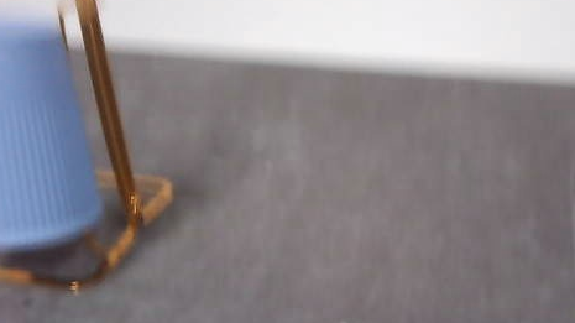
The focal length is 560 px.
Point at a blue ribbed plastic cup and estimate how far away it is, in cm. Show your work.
Location: (22, 188)
Edge pixels: (24, 21), (24, 249)
Apparent size = 249 - 21 = 228 px
Physical size ≈ 11.0 cm
Distance = focal length * physical size / apparent size = 560 * 11.0 / 228 = 27.0 cm
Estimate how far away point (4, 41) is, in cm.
25.1
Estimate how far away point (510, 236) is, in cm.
38.6
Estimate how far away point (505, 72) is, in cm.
70.4
